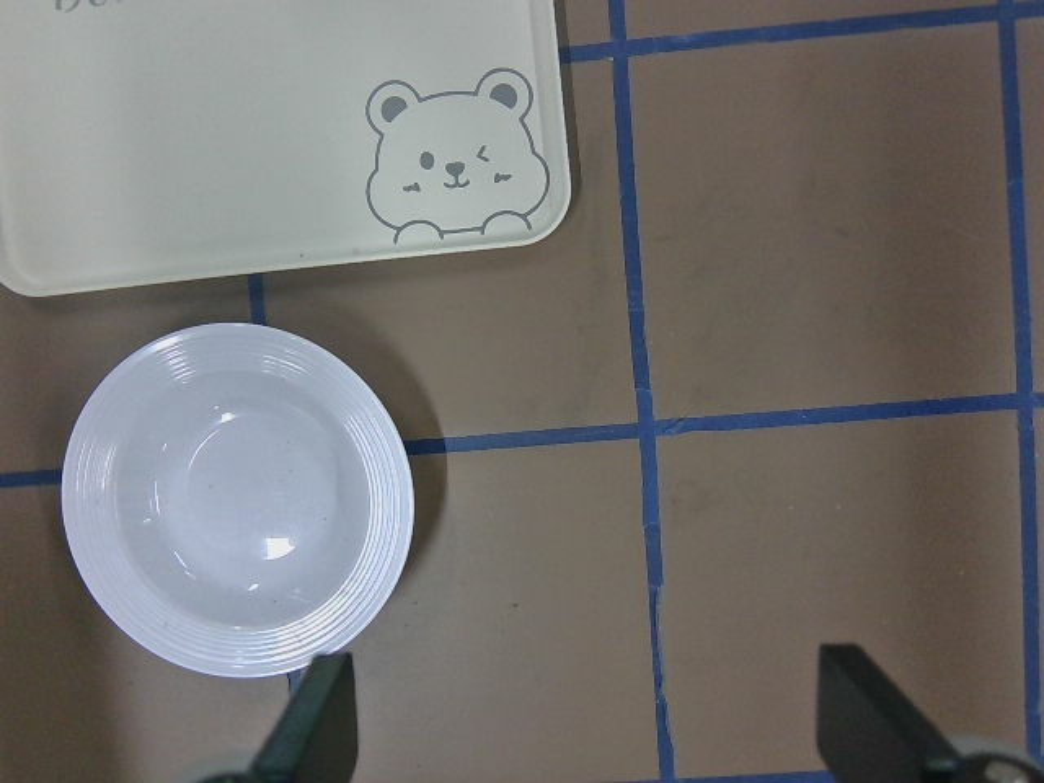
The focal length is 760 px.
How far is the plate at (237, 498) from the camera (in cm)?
48.8
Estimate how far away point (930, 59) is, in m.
0.46
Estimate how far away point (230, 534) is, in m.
0.50
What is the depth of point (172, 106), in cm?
48.3
